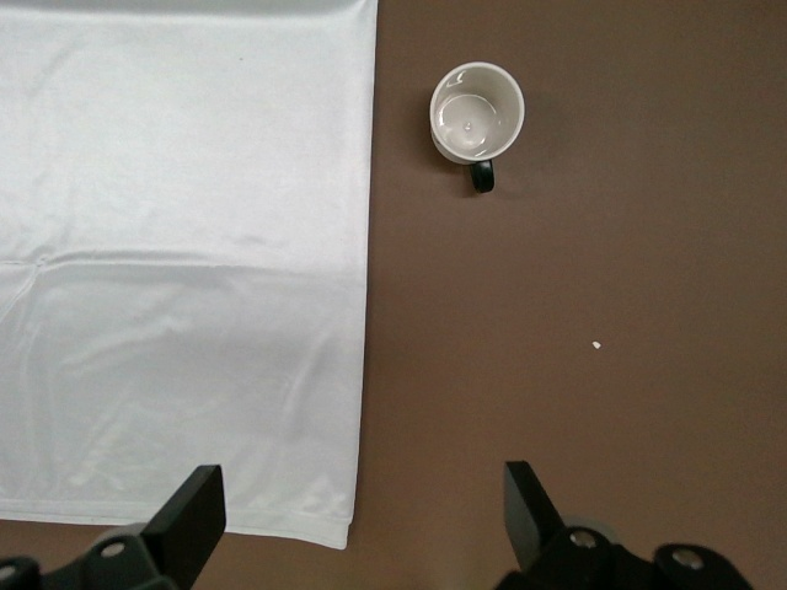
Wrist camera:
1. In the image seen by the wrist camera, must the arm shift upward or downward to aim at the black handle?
up
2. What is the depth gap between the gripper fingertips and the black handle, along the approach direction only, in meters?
0.374
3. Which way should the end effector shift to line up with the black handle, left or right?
right
